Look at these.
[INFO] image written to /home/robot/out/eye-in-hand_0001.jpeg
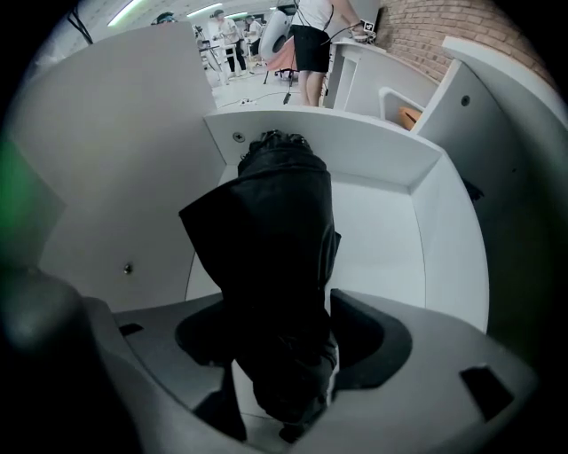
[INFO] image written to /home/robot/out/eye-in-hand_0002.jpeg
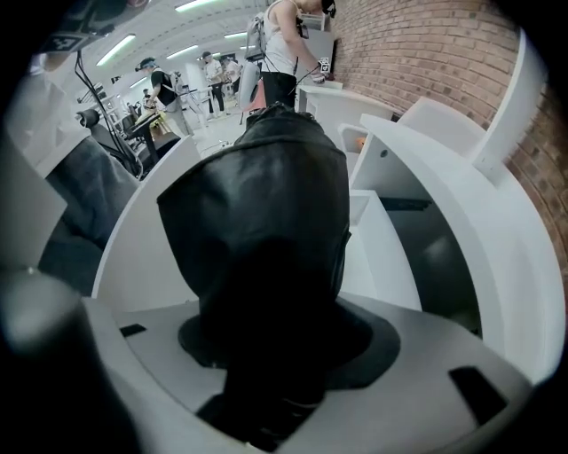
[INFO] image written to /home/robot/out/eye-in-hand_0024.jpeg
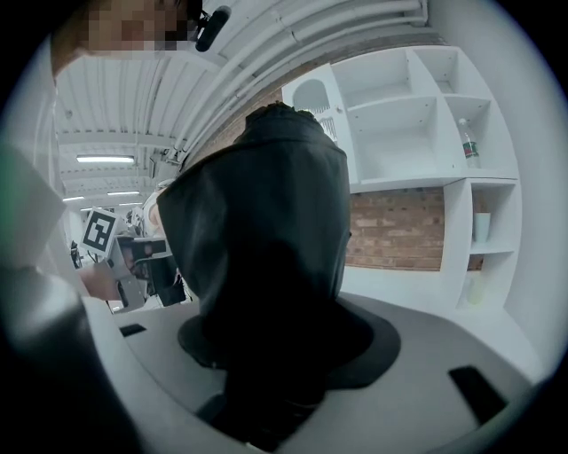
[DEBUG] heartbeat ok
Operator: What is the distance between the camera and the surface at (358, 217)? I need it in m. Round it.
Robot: 0.73 m
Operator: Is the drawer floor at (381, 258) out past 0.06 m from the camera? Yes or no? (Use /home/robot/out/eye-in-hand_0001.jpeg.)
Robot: yes
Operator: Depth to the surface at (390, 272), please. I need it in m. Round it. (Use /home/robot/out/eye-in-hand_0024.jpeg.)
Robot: 0.59 m
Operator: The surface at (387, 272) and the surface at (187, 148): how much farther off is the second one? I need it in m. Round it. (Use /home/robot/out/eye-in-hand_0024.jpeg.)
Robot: 1.19 m
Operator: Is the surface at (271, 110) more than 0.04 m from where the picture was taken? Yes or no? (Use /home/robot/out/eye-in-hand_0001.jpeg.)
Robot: yes
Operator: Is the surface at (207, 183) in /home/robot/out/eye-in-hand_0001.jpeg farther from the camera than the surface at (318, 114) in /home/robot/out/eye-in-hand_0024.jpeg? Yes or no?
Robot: no
